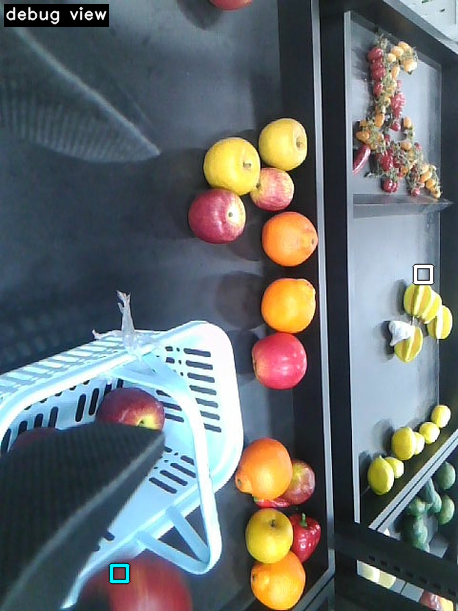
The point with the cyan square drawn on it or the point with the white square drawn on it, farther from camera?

The point with the white square drawn on it is more distant.

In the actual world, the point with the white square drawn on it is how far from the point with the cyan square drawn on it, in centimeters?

Roughly 124.0 cm in a straight line.

